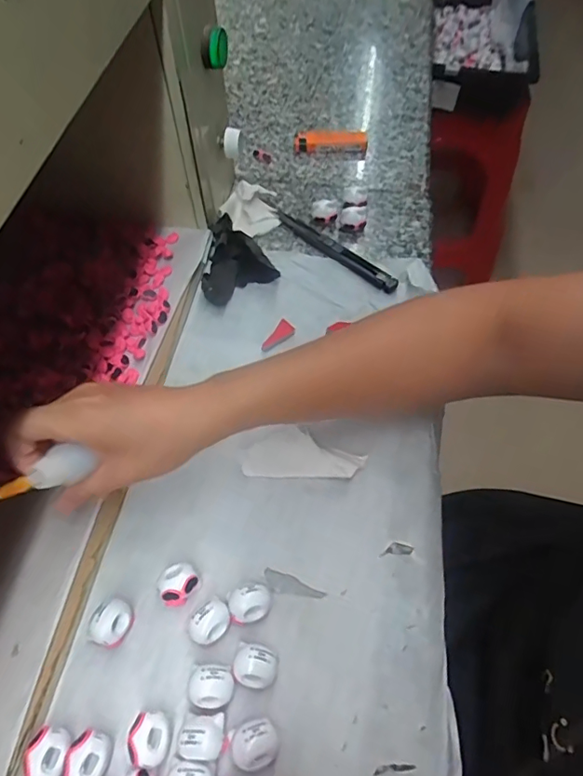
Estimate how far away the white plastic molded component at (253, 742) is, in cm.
28.1
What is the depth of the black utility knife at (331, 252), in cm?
48.1
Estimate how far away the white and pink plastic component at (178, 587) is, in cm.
32.5
